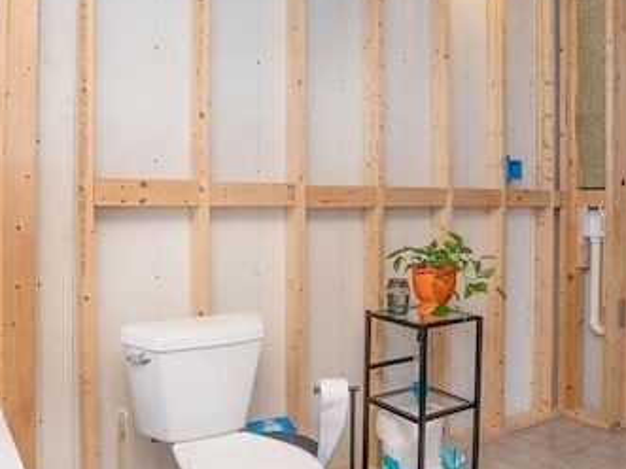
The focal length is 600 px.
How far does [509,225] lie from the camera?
329cm

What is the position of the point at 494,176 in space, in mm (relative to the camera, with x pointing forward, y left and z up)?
(3140, -936, 298)

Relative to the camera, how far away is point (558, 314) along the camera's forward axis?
136 inches

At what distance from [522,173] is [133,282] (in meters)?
2.21

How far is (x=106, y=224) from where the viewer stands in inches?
82.5

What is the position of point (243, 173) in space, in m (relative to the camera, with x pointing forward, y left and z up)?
(2.39, 0.28, 0.25)

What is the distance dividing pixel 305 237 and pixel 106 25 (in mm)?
1099

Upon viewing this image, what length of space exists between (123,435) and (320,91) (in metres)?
1.58

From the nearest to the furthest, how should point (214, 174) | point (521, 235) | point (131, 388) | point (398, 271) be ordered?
point (131, 388) < point (214, 174) < point (398, 271) < point (521, 235)

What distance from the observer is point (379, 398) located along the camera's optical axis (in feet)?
8.39

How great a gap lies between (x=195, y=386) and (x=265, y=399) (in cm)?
54

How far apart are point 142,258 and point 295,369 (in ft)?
2.55

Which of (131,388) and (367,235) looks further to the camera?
(367,235)

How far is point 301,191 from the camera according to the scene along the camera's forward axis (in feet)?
8.02

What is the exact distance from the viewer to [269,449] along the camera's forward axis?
6.20ft

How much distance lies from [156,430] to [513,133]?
241 cm

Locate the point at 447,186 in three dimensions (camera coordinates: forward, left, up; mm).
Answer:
(2901, -641, 231)

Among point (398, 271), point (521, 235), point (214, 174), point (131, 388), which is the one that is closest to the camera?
point (131, 388)

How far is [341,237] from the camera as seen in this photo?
268 centimetres

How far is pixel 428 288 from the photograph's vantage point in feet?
8.18

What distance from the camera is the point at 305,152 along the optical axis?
8.25 feet

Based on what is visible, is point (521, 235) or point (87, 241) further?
point (521, 235)
